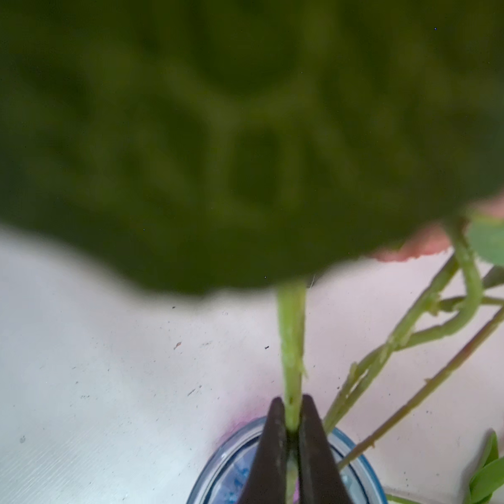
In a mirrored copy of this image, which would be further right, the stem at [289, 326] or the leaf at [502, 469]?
The stem.
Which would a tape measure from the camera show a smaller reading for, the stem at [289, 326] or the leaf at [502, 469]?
The stem.
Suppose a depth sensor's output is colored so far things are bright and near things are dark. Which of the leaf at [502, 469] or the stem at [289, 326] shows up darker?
The stem.
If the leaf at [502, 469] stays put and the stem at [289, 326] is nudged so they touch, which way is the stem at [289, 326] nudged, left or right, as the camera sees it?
Right.
